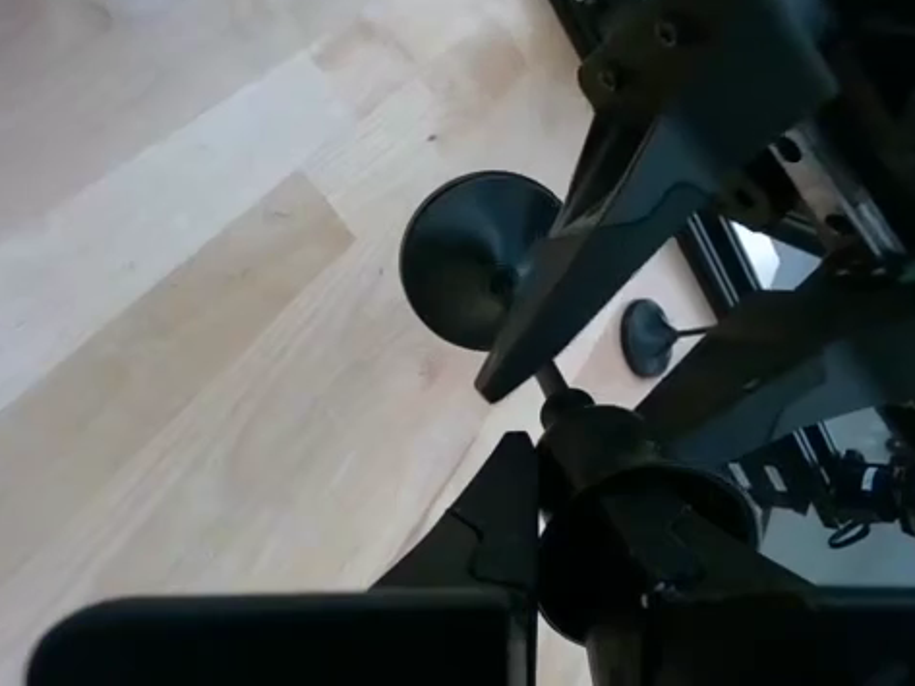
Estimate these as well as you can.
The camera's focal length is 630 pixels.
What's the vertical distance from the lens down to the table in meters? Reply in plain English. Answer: The camera is at 0.30 meters.
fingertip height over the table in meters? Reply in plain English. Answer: The drop is 0.22 meters.
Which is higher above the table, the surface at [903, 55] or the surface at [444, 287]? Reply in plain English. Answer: The surface at [903, 55] is higher.
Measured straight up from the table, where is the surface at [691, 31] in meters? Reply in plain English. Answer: It's 0.25 meters up.
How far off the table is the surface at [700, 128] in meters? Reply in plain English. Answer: It's 0.25 meters up.
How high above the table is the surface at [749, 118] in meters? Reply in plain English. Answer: Its height is 0.26 meters.
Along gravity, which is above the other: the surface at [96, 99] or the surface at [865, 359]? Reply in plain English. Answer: It's the surface at [865, 359].
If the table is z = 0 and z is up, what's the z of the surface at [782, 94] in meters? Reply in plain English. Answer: Its height is 0.26 meters.
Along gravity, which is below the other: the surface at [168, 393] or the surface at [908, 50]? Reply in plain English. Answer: It's the surface at [168, 393].
